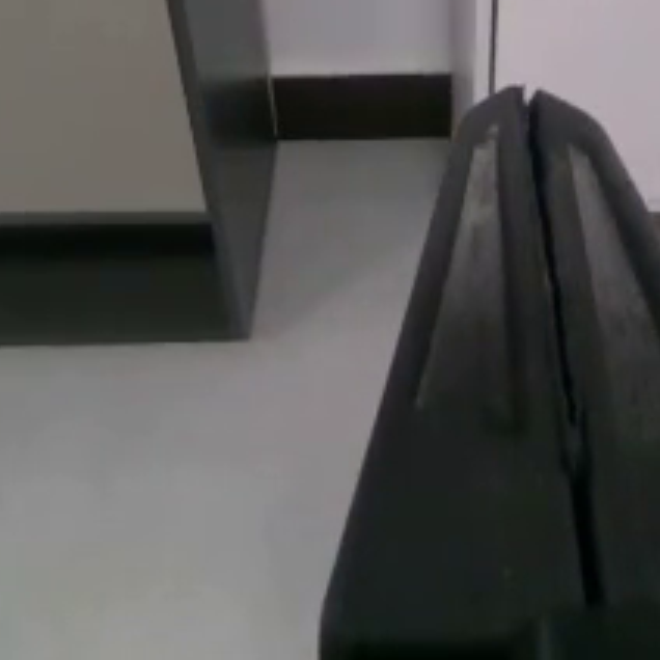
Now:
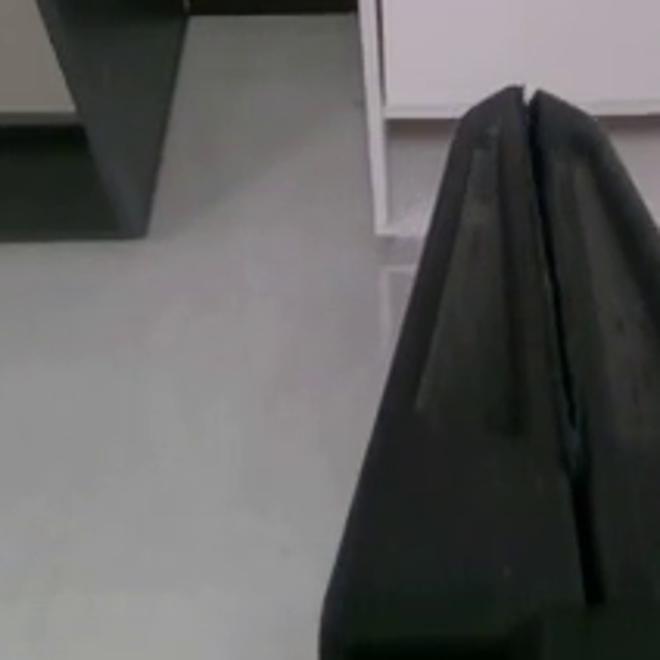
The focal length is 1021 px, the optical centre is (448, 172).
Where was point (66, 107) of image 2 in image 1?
[198, 205]
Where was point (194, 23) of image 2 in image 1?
[284, 147]
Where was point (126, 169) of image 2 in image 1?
[241, 271]
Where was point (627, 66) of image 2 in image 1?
out of view
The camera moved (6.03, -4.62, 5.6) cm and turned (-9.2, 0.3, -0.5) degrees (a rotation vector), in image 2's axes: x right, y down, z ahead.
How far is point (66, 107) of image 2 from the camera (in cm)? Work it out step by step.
Same point in image 1: (198, 205)
Lens distortion: small
Corrected for the turn = (198, 205) rotated by (9.2, -0.3, 0.5) degrees = (191, 38)
Disparity in x = 191 - 66 = 125 px
Pixels from centre = 191 - 448 = -257 px
Depth = (focal length * move right - pixels from centre * move ahead) / disparity = (1021 * 6.03 - (-257) * 5.6) / 125 = (6156.63 - (-1439.2)) / 125 = 7595.83 / 125 = 60.8 cm
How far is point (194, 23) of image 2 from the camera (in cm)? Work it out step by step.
Same point in image 1: (284, 147)
Lens distortion: small
Corrected for the turn = (284, 147) rotated by (9.2, -0.3, 0.5) degrees = (277, -21)
Disparity in x = 277 - 194 = 83 px
Pixels from centre = 277 - 448 = -171 px
Depth = (focal length * move right - pixels from centre * move ahead) / disparity = (1021 * 6.03 - (-171) * 5.6) / 83 = (6156.63 - (-957.6)) / 83 = 7114.23 / 83 = 85.7 cm
